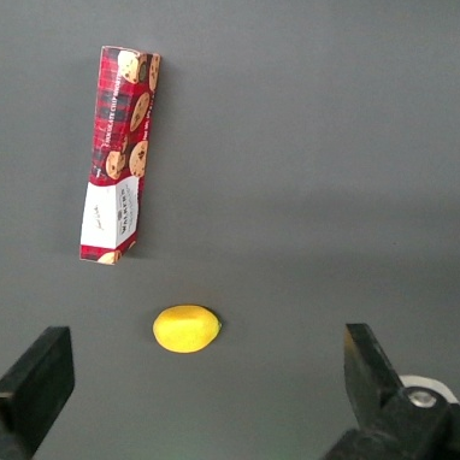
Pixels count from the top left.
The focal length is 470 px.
1. To grasp the small yellow fruit, what opening width is needed?
5.7 cm
2. Which sits in front relative to the camera, the small yellow fruit or the red cookie box?
the red cookie box
3. From the image, estimate how long the small yellow fruit really is.
8.3 cm
